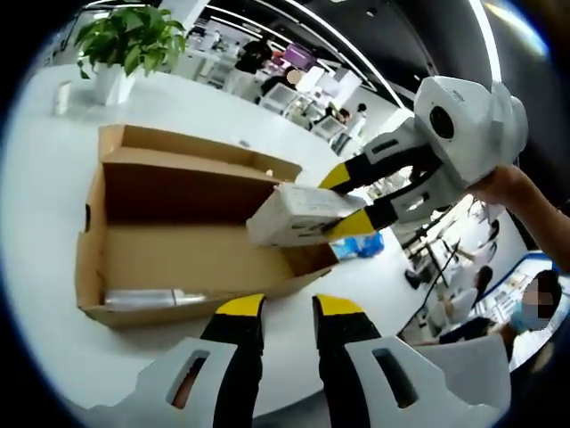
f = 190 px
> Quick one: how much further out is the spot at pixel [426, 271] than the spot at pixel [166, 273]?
146 cm
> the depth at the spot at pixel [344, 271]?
39 cm
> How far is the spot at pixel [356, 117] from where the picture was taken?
315 cm
